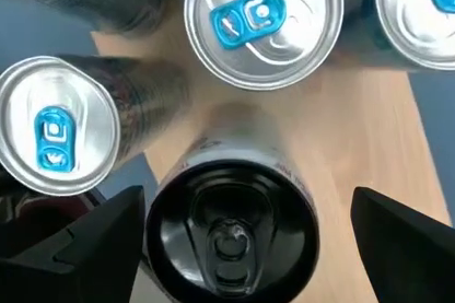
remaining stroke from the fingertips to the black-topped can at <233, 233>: 7 millimeters
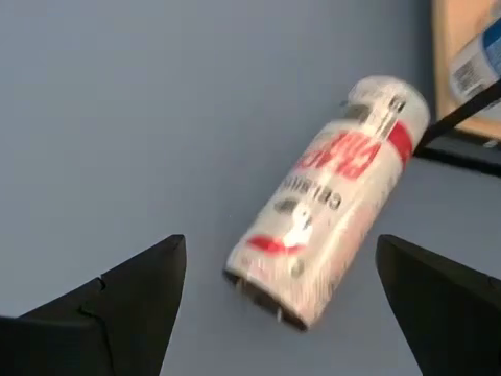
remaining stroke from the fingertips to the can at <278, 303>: 42 millimeters
